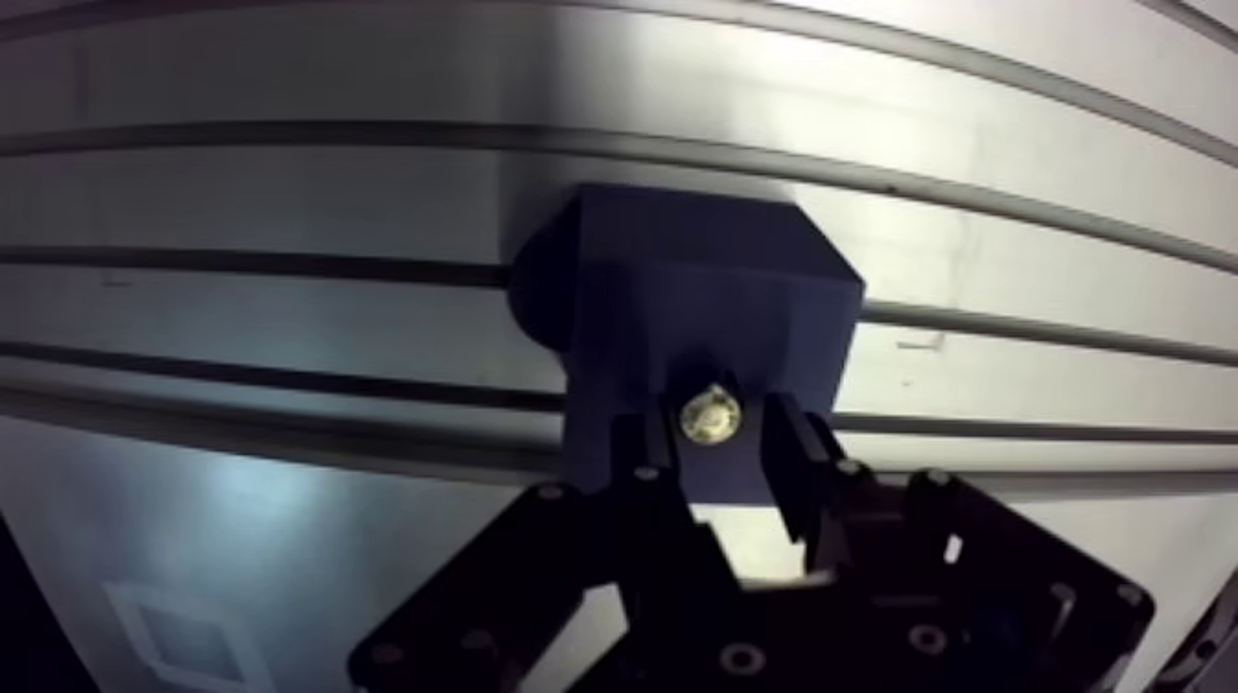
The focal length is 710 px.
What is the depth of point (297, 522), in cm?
28.6
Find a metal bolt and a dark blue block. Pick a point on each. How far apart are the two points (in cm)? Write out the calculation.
Metal bolt: pixel (712, 415), depth ≈ 17.6 cm
Dark blue block: pixel (686, 290), depth ≈ 16.9 cm
Gap across the image ≈ 3.2 cm
Depth gap = 17.6 − 16.9 = 0.7 cm
Total distance = √(gap across the image² + depth gap²) = √(3.2² + 0.7²) = 3.3 cm
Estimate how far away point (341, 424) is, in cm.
27.6
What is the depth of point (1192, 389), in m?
0.268
